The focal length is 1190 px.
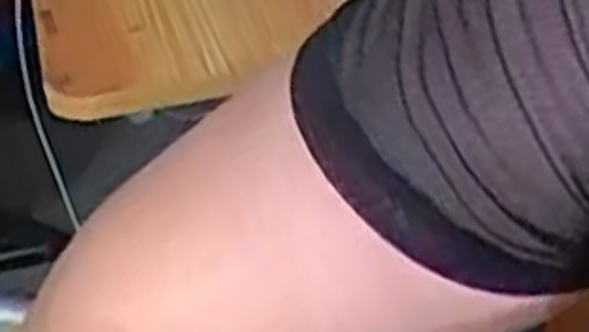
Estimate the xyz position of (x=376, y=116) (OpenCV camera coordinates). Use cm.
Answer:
(2.0, -1.2, 28.5)

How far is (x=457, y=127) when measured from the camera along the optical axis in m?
0.268

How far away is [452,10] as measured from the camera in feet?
0.894

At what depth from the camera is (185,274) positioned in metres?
0.317

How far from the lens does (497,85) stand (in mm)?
261

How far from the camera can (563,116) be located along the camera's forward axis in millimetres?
259

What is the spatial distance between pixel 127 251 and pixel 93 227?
21 mm

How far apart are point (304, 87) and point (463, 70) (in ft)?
0.165

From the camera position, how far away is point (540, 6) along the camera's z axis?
0.829ft

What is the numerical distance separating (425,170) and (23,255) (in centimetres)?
172.5

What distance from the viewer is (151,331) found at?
316 millimetres

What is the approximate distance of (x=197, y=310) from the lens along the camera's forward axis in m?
0.314

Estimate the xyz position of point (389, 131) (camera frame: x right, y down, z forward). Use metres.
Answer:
(0.023, -0.008, 0.284)

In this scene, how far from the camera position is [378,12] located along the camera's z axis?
0.295 meters

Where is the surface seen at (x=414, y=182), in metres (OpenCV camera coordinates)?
(0.029, 0.004, 0.283)

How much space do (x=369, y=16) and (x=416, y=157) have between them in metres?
0.040

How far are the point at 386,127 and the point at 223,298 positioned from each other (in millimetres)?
66
